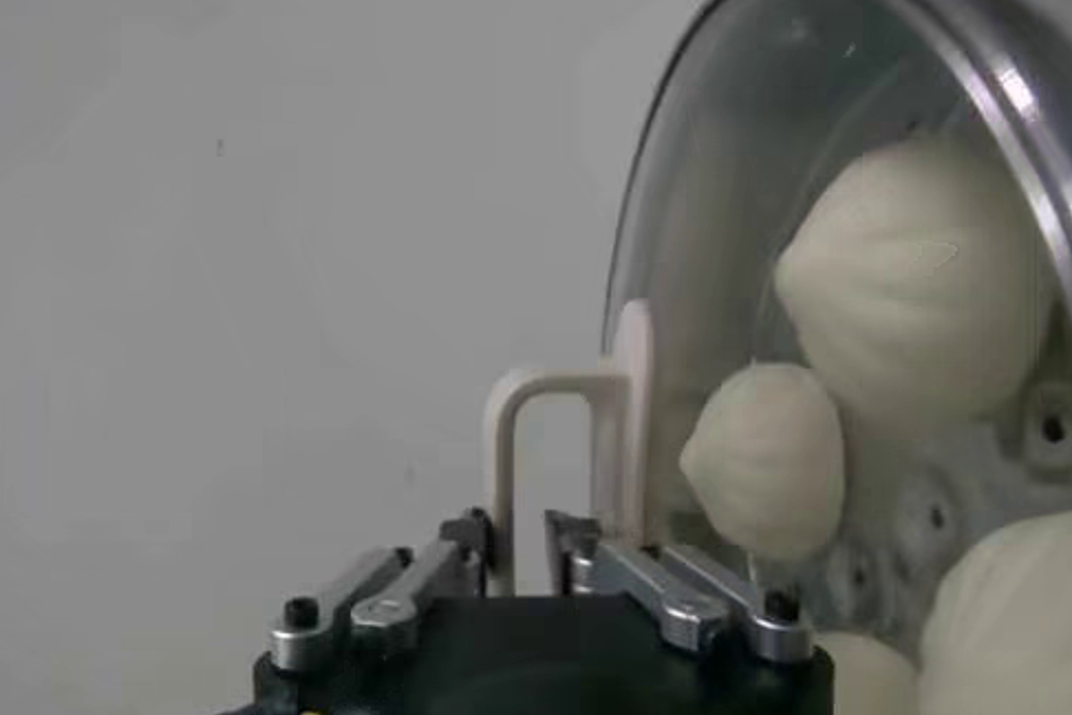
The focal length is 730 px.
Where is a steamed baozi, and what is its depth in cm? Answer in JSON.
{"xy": [762, 455], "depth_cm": 26.8}
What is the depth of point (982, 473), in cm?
20.1
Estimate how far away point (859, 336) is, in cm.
19.4
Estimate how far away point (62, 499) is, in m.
0.505
